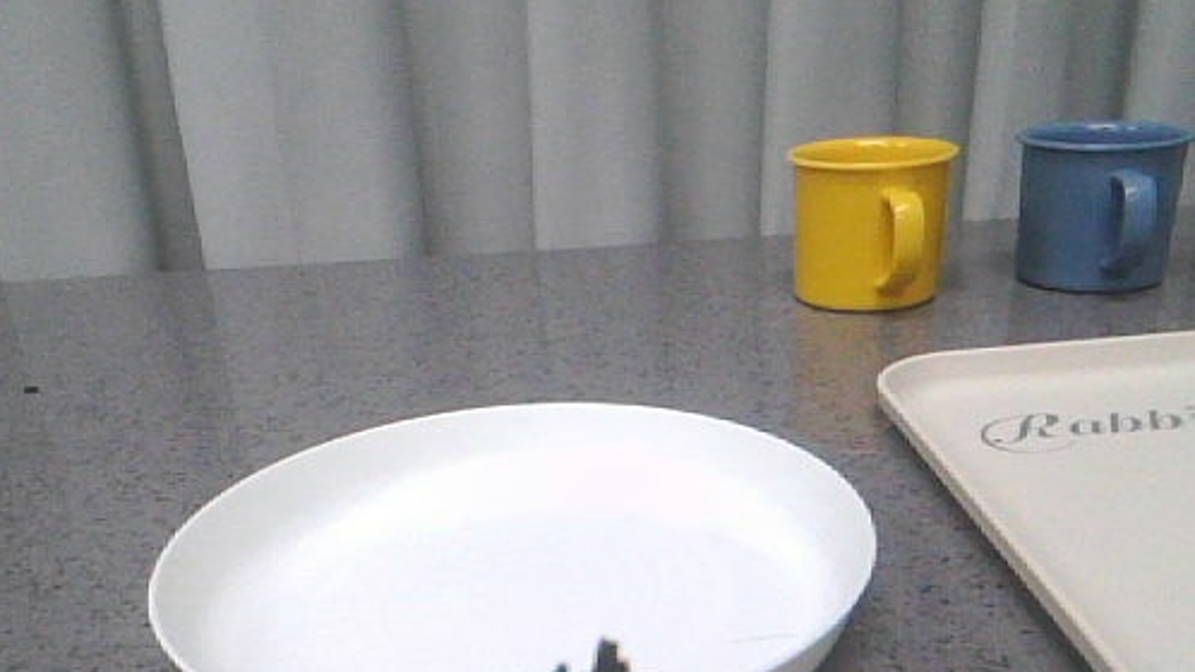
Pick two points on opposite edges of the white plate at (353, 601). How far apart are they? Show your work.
True size ≈ 17.4 cm
Edge pixels: (165, 646), (872, 527)
Size in pixels = √((872 - 165)² + (646 - 527)²) = 717 px
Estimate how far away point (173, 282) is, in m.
0.69
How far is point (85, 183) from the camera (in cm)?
68.5
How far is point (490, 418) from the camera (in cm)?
39.2
